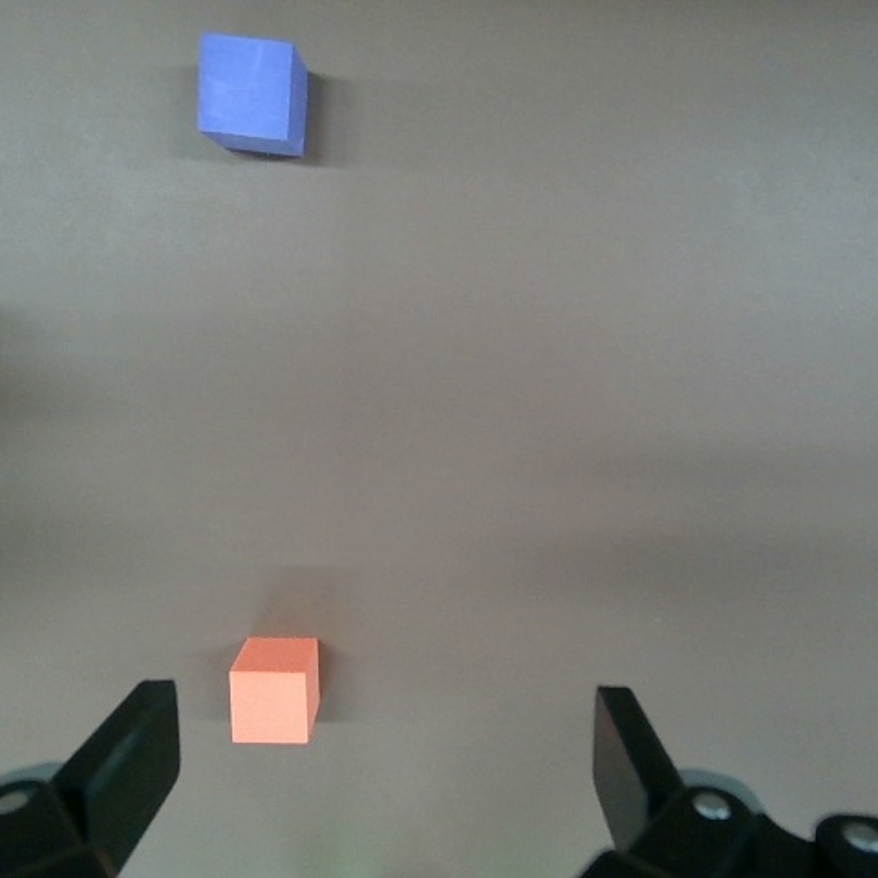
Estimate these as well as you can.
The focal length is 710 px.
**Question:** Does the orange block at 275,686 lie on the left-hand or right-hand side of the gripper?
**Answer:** left

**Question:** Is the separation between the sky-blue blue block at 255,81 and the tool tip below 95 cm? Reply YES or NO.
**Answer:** YES

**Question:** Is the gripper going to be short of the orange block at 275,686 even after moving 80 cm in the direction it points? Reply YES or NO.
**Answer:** NO

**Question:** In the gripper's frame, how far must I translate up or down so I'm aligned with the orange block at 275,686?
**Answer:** 17.7 cm down

